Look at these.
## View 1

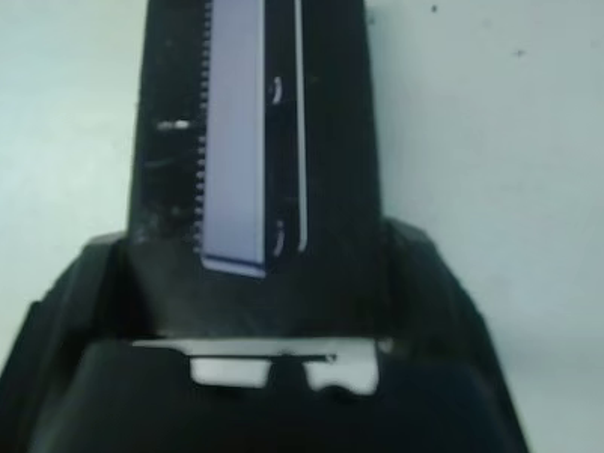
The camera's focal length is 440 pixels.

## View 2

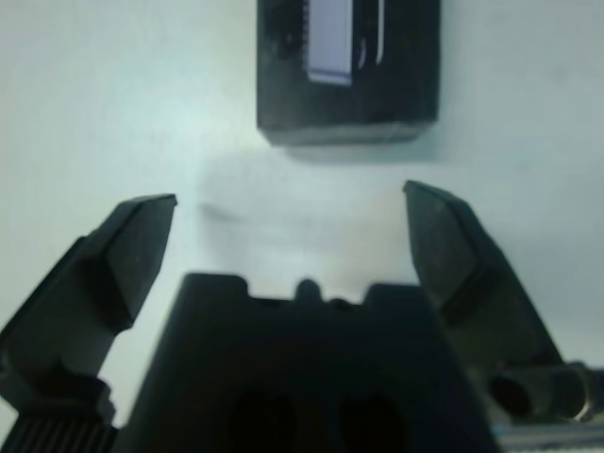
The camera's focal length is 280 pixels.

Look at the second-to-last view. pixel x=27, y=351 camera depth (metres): 0.07
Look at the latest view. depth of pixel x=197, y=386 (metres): 0.04
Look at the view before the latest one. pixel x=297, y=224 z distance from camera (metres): 0.10
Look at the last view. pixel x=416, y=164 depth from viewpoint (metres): 0.11
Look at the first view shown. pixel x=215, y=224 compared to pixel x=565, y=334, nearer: pixel x=215, y=224
